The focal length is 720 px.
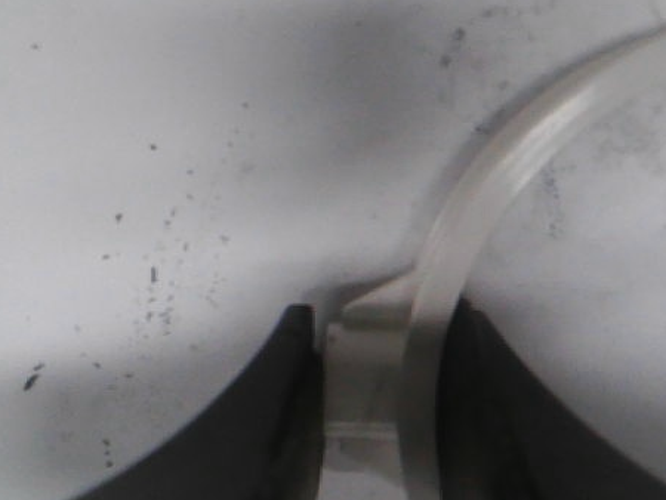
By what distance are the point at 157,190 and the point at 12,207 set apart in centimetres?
2.5

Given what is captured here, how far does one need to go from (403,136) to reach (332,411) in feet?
0.158

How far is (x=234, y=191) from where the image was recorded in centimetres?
12.7

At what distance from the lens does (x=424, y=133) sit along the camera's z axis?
12.3cm

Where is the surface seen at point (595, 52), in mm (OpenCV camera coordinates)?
(45, -34, 119)

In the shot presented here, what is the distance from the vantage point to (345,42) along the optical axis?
0.122 meters

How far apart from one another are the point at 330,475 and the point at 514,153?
0.218ft

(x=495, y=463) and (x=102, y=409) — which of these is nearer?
(x=495, y=463)

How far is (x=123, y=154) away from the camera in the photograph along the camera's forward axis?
0.419 ft

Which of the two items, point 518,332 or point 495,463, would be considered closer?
point 495,463

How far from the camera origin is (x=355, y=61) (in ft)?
0.401

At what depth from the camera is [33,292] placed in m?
0.133

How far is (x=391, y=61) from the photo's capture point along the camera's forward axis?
122 millimetres

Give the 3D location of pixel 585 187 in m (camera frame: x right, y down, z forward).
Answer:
(0.044, -0.011, 0.123)

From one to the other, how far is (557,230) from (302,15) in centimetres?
5.7

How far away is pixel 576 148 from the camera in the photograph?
12.2cm

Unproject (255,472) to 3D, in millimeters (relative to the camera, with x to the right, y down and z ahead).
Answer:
(-8, 22, 75)

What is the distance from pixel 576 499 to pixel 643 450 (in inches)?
2.73

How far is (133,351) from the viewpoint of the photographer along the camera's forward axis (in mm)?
133

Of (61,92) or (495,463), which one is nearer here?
(495,463)
